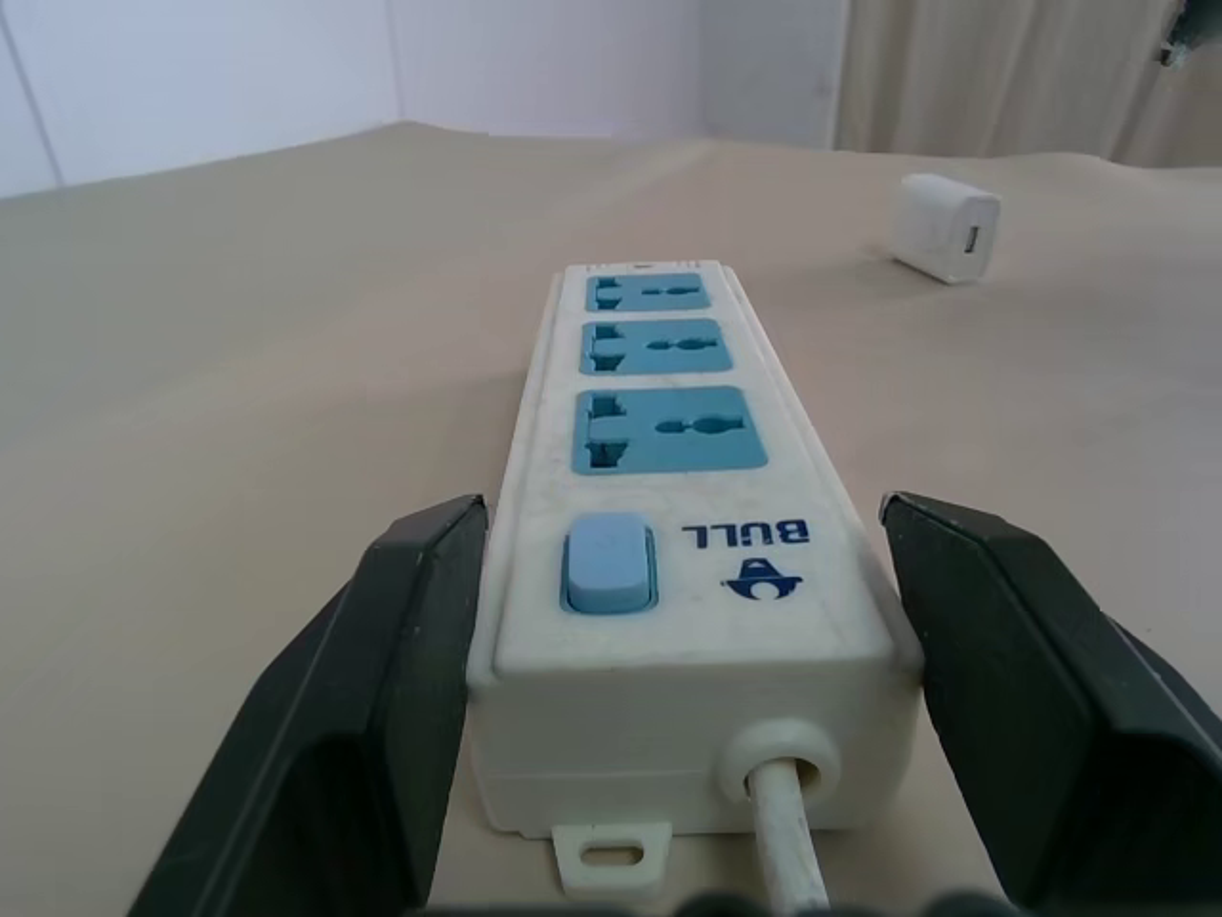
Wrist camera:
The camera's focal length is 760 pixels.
the blue switch width: 0.5 inches
the white charger at 944,237 depth value: 11.7 inches
the white charger at 944,237 width, estimated: 1.7 inches
